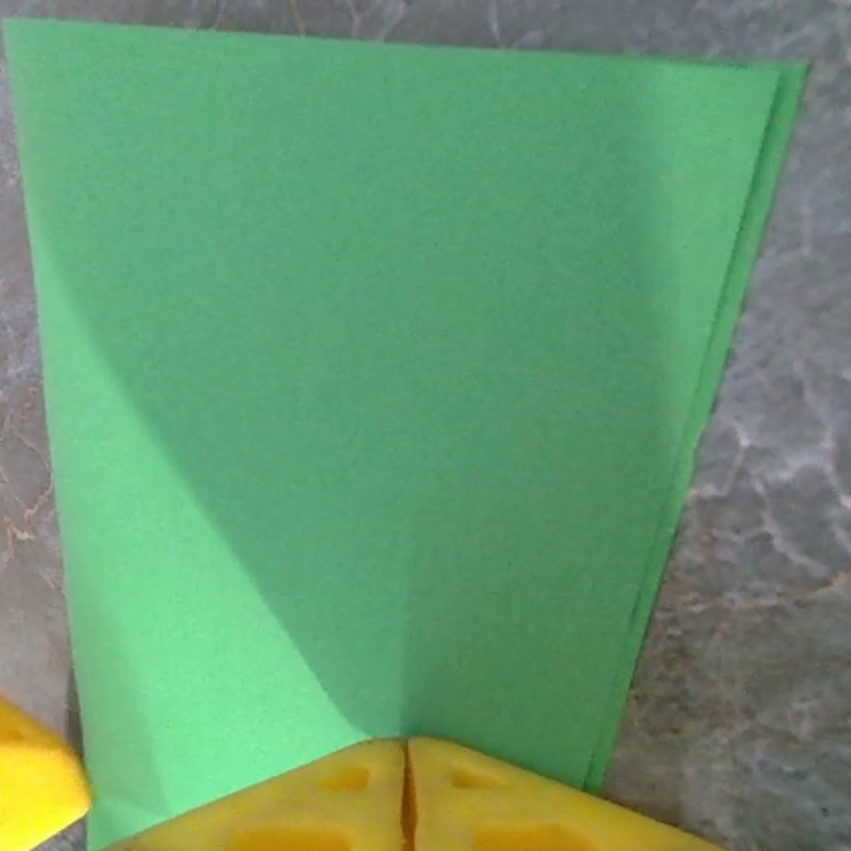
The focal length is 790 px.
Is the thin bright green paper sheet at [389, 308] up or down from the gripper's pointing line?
up
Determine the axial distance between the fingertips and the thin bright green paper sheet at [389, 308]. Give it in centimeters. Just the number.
1.0
